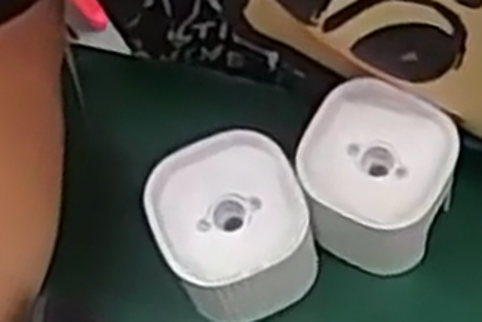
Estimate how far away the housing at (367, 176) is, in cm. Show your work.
Endpoints: (407, 91), (334, 256)
True span: about 7.0 cm
Span in the image = sqrt((407 - 334)^2 + (256 - 91)^2) = 180 px
Focal length: about 1160 px
Distance from the camera = focal length * true span / span in the image = 1160 * 7.0 / 180 = 45.1 cm
